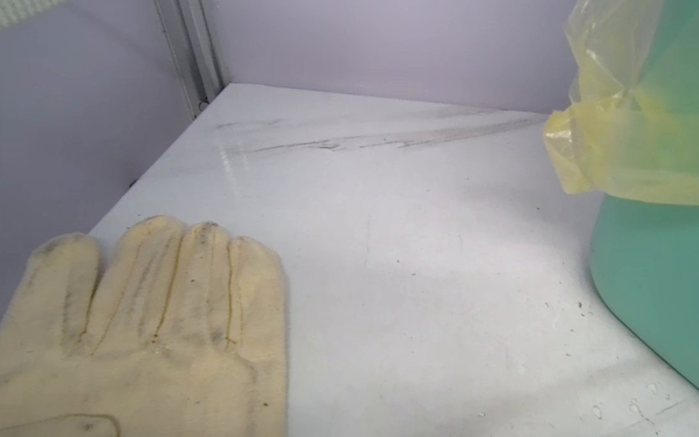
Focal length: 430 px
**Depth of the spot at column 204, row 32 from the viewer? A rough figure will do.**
46 centimeters.

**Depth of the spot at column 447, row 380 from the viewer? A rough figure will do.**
19 centimeters.

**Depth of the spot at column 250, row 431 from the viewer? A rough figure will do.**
18 centimeters.

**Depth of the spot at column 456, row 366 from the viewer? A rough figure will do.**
20 centimeters.

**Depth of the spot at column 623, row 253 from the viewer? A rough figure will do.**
19 centimeters.

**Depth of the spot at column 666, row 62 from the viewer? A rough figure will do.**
12 centimeters.

